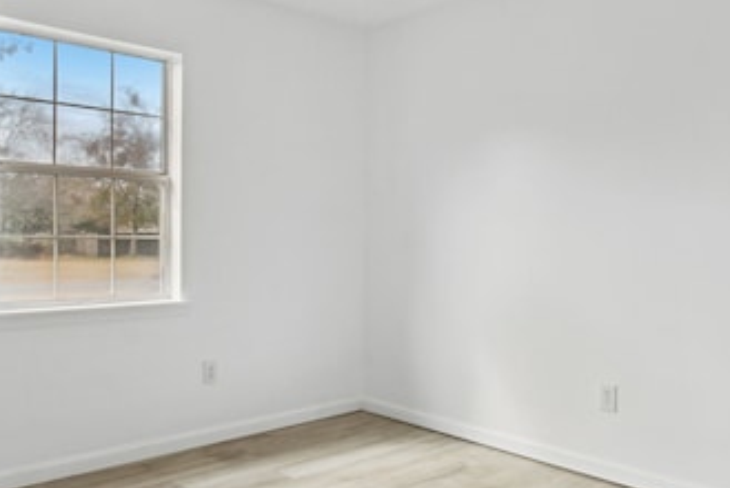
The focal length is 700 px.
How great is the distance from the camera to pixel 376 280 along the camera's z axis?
478 centimetres

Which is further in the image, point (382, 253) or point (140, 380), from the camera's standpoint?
point (382, 253)

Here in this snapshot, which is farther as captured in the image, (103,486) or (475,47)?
(475,47)

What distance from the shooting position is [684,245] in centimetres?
327

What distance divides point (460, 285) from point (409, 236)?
0.52 meters

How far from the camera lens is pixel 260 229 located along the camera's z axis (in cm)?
428

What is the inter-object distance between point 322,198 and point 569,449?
2.13 metres

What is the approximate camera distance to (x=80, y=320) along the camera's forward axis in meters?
3.51

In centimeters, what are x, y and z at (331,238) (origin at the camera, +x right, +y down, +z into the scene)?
(-23, -4, 467)

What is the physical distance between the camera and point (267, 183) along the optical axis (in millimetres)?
4303

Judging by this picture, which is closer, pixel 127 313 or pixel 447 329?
pixel 127 313

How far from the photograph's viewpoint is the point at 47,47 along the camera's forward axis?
349cm

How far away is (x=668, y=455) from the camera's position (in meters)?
3.32

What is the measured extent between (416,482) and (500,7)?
265 centimetres

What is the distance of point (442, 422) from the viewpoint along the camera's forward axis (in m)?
4.34

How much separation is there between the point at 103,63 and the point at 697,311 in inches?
127

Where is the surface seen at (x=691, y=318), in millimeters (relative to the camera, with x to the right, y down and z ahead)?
(1500, 339, 3247)

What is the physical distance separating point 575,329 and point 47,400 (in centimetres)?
268

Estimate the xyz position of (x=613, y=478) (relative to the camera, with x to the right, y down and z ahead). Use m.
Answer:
(1.23, 1.15, 3.50)

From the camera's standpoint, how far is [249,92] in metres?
4.20

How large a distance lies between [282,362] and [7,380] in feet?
5.33
